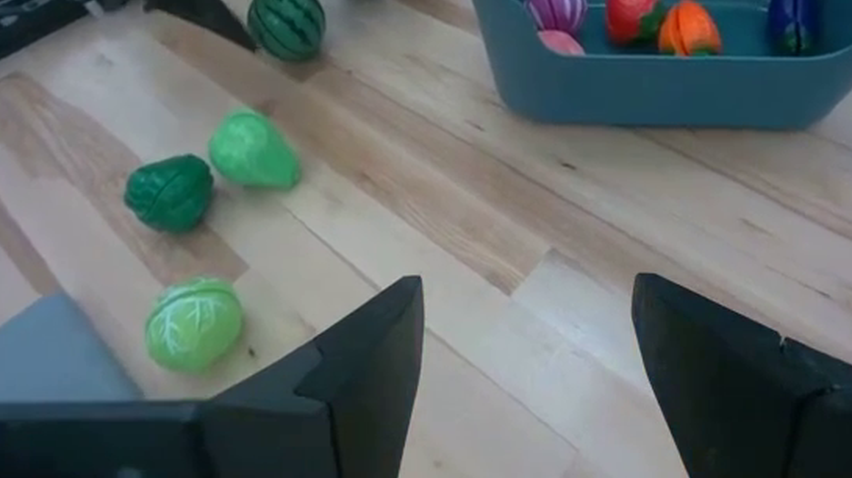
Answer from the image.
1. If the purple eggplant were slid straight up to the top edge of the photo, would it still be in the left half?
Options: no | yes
no
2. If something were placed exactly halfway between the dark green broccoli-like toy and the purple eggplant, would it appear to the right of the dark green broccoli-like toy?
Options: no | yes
yes
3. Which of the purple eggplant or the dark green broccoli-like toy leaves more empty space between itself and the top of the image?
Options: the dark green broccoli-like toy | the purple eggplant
the dark green broccoli-like toy
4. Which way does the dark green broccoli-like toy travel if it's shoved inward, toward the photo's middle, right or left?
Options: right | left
right
